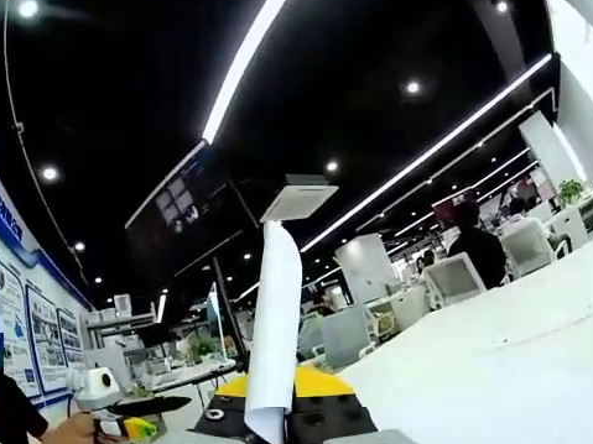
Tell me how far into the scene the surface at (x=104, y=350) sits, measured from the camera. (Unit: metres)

3.123 m

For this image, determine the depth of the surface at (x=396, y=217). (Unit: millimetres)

5512 mm

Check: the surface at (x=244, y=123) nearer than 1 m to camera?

no

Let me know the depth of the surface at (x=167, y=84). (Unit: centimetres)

177.9 cm

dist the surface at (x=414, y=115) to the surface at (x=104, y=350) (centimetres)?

608.3 cm

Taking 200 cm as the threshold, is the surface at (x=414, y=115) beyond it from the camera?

yes

